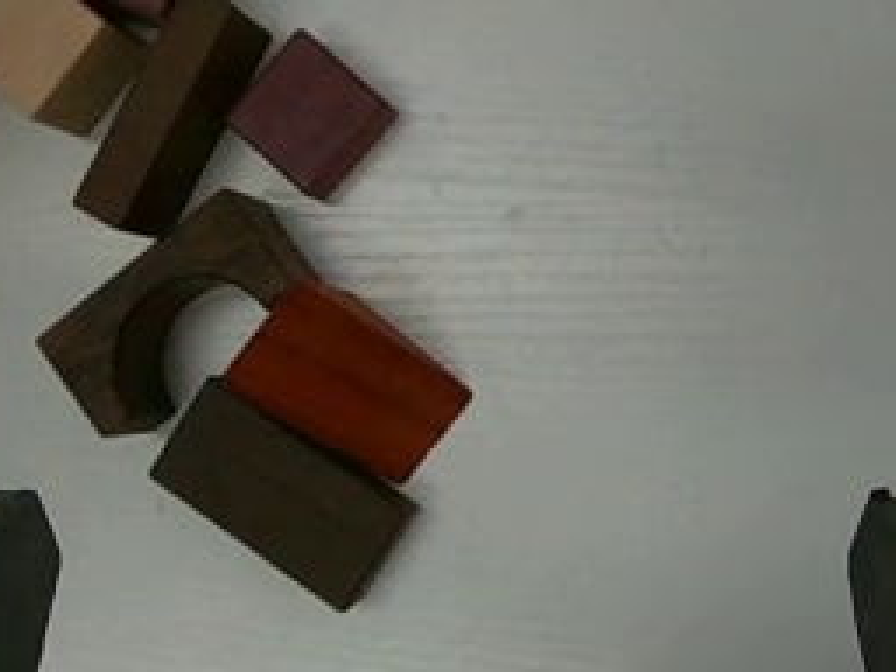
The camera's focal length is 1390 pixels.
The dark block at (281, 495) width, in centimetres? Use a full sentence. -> The estimated width of the dark block at (281, 495) is 2.9 cm.
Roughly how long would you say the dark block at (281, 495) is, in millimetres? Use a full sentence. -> Along its longest axis, the dark block at (281, 495) measures 59 mm.
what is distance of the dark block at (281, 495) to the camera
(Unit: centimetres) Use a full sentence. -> From the viewpoint of this photo, the dark block at (281, 495) is 32.8 cm away.
